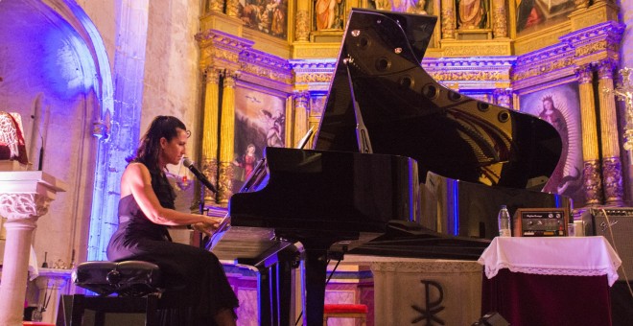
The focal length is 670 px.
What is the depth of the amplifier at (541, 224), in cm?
399.2
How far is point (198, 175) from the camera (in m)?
3.662
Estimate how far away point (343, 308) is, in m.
5.848
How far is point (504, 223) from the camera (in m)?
3.965
